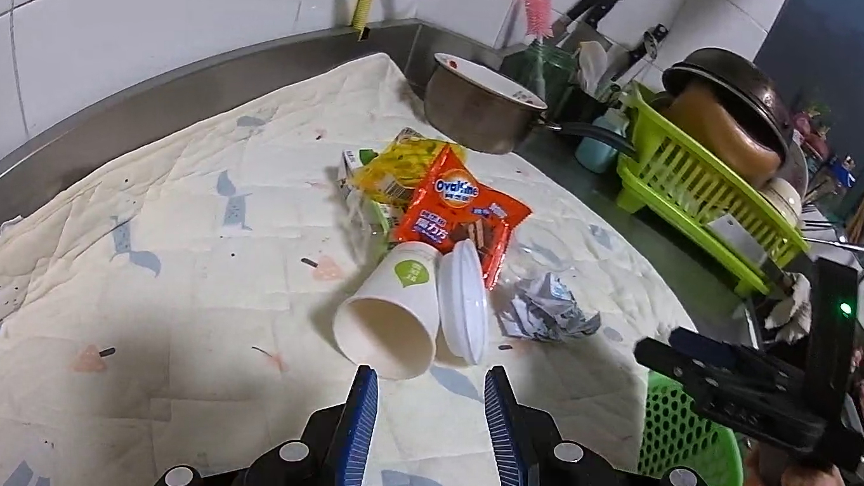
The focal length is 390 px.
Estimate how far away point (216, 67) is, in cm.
29.0
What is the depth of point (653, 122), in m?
0.49
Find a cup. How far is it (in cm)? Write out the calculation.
Pixel: (387, 325)
Edge pixels: (386, 256), (386, 378)
Size in pixels = 378 − 256 = 122 px
Real size ≈ 8.7 cm
Distance from the camera = focal length × real size / size in pixels = 390 × 8.7 / 122 = 27.8 cm
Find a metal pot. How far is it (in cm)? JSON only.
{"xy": [471, 105], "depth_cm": 49.4}
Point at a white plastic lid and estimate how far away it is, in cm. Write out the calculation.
Pixel: (460, 279)
Edge pixels: (458, 241), (467, 360)
Size in pixels = √((467 − 458)² + (360 − 241)²) = 119 px
Real size ≈ 8.7 cm
Distance from the camera = focal length × real size / size in pixels = 390 × 8.7 / 119 = 28.5 cm
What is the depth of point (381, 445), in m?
0.24
